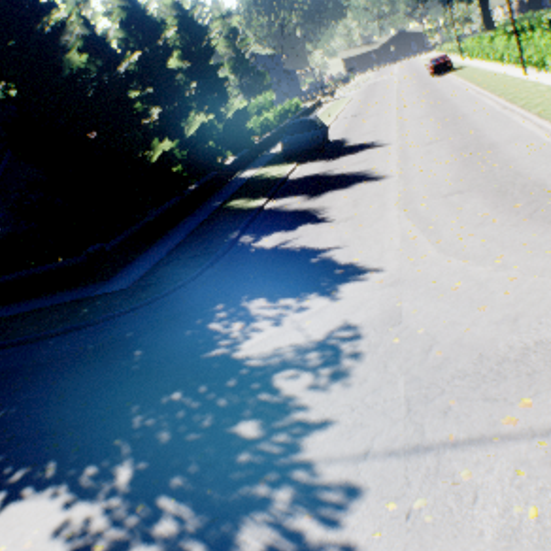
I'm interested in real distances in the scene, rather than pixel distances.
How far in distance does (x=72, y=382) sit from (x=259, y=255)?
5377 millimetres

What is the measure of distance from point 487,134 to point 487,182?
625 cm

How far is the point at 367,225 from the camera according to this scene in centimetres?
1372

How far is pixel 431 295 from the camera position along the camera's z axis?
9.12 m

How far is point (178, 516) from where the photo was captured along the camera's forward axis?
6.13 m

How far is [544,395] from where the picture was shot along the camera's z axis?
6.18 meters

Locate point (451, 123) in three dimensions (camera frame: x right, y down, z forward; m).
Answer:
(7.07, -6.23, 24.00)

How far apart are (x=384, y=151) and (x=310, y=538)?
61.9ft

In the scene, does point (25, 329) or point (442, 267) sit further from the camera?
point (25, 329)

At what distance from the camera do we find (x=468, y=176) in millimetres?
15139

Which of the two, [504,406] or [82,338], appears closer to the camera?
[504,406]

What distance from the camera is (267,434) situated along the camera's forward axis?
6.99 meters

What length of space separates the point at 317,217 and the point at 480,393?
9785 mm

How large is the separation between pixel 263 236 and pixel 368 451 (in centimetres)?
1005

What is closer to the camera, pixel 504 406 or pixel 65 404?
pixel 504 406

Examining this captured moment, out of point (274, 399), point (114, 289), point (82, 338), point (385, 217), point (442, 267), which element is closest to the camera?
point (274, 399)

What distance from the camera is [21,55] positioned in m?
16.1

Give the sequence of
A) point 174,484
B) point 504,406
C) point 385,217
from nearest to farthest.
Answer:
point 504,406, point 174,484, point 385,217

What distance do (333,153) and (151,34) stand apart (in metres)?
9.47

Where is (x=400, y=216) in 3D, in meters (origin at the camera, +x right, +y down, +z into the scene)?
(2.78, -1.41, 13.58)

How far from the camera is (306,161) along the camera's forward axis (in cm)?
2657

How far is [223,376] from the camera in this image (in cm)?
868

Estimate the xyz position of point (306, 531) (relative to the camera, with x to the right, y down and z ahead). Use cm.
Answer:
(25, 210, 544)
